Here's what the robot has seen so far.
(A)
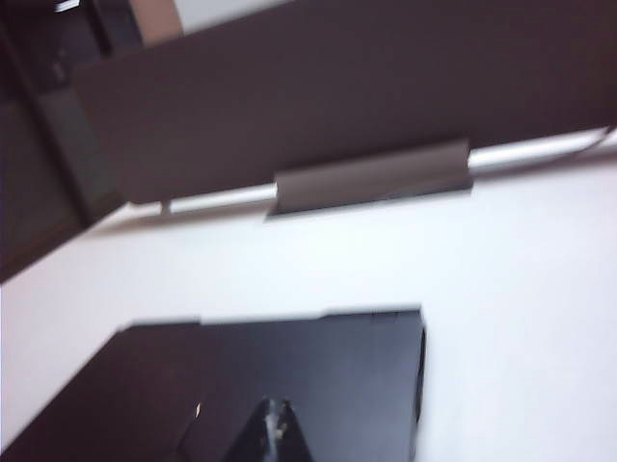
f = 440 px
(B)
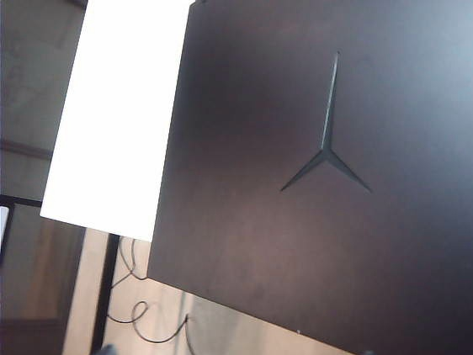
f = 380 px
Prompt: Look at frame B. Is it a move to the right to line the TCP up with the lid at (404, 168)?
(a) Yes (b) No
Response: a

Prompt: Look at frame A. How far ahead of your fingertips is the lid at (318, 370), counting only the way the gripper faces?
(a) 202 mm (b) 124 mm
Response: a

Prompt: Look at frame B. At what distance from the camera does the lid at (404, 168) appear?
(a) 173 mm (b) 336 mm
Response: a

